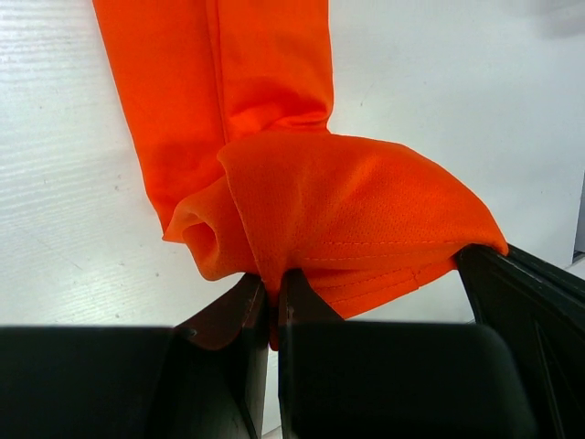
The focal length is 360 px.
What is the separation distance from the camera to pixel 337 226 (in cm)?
12.7

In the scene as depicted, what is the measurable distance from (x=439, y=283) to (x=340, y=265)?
0.320 metres

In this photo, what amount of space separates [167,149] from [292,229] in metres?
0.149

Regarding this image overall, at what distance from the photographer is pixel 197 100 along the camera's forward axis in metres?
0.234

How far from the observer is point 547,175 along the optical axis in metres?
0.460

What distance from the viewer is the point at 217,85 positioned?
235 millimetres

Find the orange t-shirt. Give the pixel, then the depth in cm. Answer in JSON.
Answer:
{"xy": [265, 82], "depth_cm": 23.9}

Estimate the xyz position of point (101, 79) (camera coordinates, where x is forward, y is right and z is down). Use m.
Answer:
(0.214, -0.113, -0.089)

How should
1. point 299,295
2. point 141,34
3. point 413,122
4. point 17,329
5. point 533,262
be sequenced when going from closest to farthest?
point 17,329 → point 299,295 → point 533,262 → point 141,34 → point 413,122

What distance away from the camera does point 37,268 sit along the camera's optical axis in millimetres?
222

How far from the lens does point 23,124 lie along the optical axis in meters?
0.202

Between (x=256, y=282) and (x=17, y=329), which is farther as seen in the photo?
(x=256, y=282)

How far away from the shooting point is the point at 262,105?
0.801ft

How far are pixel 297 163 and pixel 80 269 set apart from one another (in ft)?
0.604

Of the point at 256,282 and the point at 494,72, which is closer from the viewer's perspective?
the point at 256,282

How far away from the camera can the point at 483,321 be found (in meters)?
0.140

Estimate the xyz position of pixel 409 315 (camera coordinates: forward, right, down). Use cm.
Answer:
(39.8, 13.6, 10.0)
